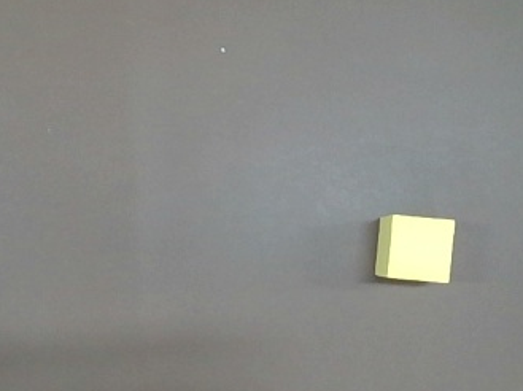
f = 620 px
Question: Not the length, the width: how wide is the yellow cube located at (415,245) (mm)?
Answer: 69

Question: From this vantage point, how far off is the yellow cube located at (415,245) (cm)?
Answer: 59.8

